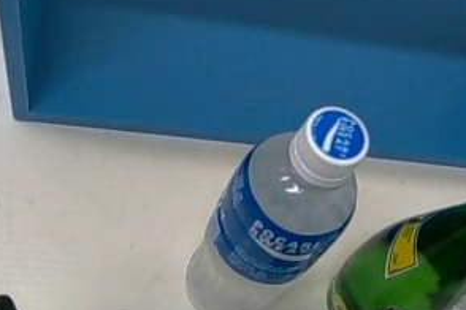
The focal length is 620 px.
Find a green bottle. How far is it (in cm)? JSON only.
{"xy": [414, 266], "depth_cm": 35.8}
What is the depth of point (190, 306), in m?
0.439
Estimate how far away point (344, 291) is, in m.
0.424
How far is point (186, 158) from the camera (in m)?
0.482
